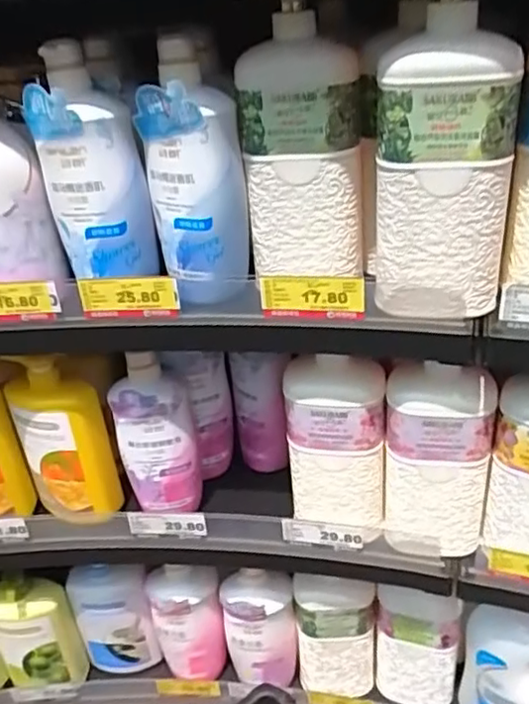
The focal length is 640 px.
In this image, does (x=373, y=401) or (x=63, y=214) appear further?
(x=373, y=401)

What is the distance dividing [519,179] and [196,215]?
277 millimetres

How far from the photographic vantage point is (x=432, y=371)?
618 millimetres

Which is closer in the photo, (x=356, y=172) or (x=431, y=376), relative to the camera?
(x=356, y=172)

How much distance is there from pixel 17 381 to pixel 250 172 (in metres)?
0.376

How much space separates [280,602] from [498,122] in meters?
0.631

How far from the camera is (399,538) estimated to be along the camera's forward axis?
70.3cm

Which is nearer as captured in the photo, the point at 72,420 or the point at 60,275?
the point at 60,275

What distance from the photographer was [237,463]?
0.843 metres

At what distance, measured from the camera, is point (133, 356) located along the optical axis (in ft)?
2.232

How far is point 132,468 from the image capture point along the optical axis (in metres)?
0.740

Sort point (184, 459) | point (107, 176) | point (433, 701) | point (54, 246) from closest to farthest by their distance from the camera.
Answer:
point (107, 176), point (54, 246), point (184, 459), point (433, 701)

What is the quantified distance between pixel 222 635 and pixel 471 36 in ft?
2.538

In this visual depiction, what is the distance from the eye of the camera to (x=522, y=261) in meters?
0.555

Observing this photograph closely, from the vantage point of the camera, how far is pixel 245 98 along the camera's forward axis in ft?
1.774

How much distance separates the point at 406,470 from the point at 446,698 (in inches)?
16.96

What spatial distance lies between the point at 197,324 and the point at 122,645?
589 mm

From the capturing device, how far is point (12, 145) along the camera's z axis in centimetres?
55.0

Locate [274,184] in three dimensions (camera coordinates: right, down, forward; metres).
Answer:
(0.009, -0.149, 0.563)

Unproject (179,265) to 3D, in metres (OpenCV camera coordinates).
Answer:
(-0.079, -0.081, 0.597)

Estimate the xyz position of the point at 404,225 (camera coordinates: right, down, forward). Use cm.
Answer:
(11.5, -10.4, 52.1)

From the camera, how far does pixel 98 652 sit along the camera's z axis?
95.1 centimetres

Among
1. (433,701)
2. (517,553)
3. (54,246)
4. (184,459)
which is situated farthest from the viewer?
(433,701)
